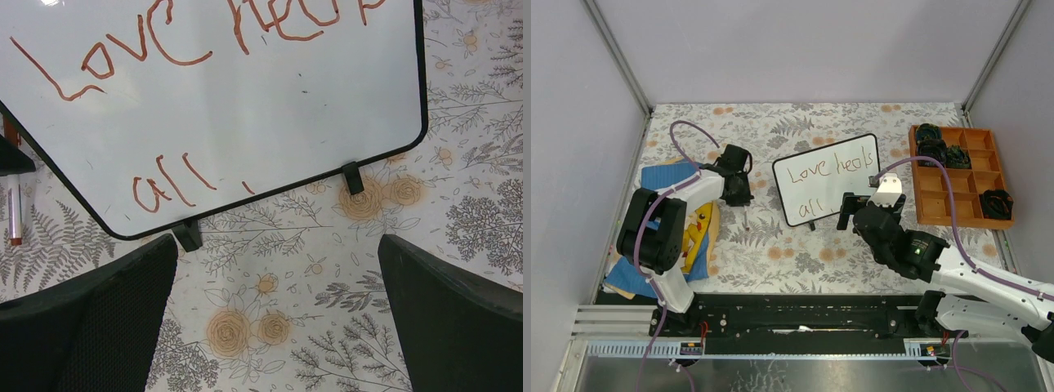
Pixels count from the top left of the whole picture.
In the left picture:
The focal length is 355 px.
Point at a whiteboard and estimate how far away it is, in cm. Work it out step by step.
Pixel: (275, 122)
Edges: (14, 124), (427, 124)
Span in the image = 427 - 14 = 413 px
Actual span ≈ 31.8 cm
Depth = focal length * actual span / span in the image = 355 * 31.8 / 413 = 27.3 cm
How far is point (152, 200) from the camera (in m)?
0.307
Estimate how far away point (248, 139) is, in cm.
28.2
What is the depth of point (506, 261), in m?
0.295
